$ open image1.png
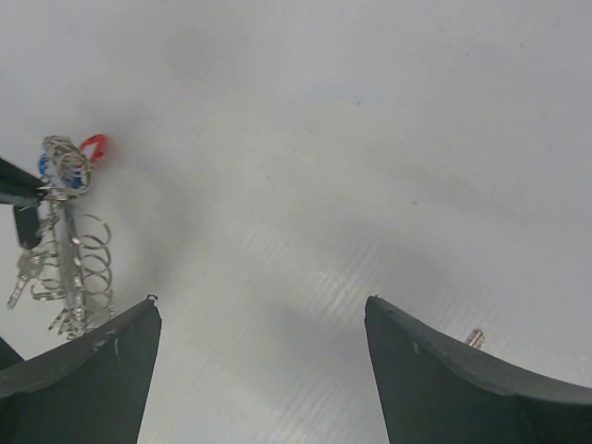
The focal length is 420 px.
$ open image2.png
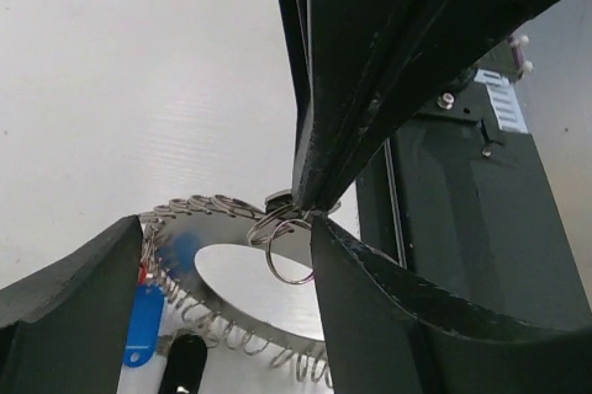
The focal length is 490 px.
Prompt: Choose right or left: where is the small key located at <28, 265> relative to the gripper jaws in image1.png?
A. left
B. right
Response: A. left

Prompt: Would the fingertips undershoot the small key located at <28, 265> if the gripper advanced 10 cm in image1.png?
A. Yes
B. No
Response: B. No

